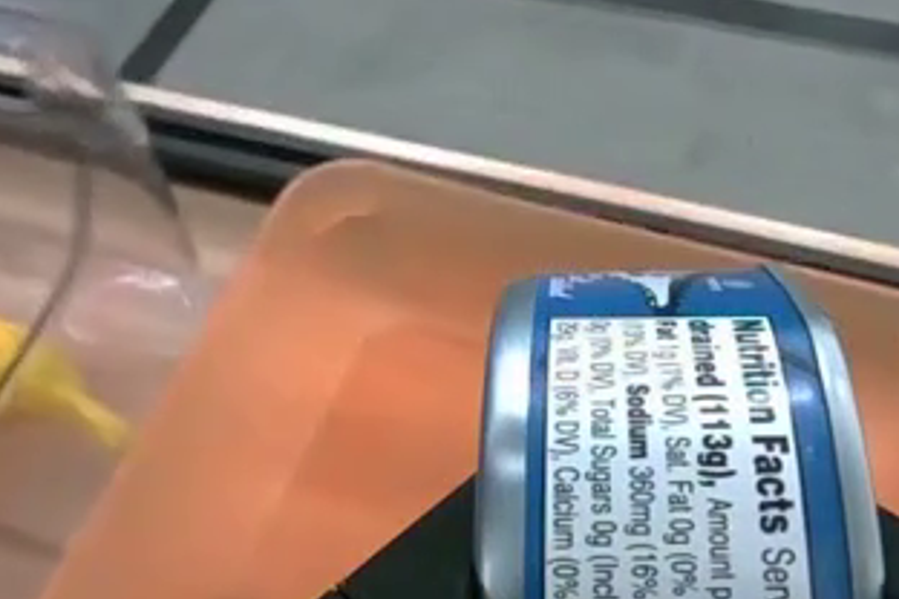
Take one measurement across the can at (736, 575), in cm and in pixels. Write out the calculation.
Actual size ≈ 3.3 cm
Opposite edges: (479, 575), (883, 575)
Apparent size = 883 − 479 = 404 px
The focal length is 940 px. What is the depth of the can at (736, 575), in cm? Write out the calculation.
Distance = focal length × actual size ÷ apparent size = 940 × 3.3 ÷ 404 = 7.7 cm
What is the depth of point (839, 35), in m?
1.541
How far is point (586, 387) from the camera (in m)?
0.086
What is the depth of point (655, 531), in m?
0.078
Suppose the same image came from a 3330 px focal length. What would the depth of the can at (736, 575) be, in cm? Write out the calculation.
Distance = focal length × actual size ÷ apparent size = 3330 × 3.3 ÷ 404 = 27.2 cm
